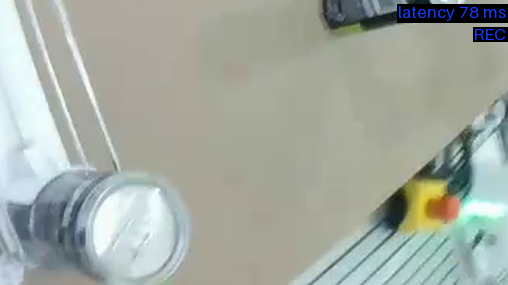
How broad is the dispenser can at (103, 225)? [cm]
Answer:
about 5.1 cm
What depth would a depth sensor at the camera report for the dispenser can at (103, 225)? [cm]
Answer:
about 24.3 cm
